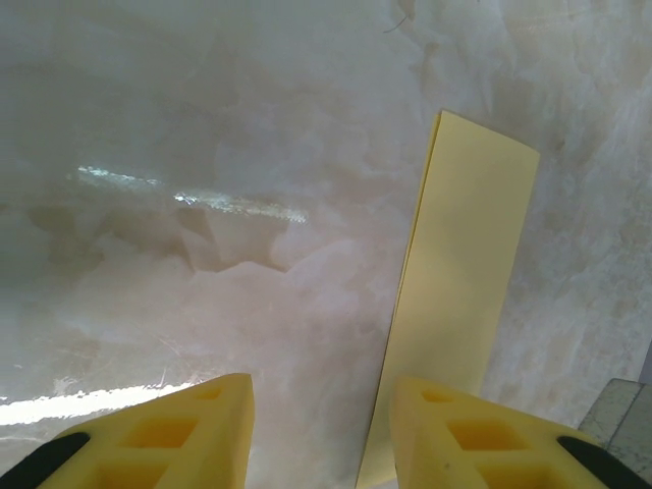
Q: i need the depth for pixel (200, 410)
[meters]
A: Approximately 0.072 meters
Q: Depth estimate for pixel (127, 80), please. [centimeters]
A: Approximately 10.5 centimeters
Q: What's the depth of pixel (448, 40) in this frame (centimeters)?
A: Approximately 17.2 centimeters
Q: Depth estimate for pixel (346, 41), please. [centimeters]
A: Approximately 14.2 centimeters
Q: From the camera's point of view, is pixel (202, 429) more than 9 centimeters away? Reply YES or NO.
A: NO
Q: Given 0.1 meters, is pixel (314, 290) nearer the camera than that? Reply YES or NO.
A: NO
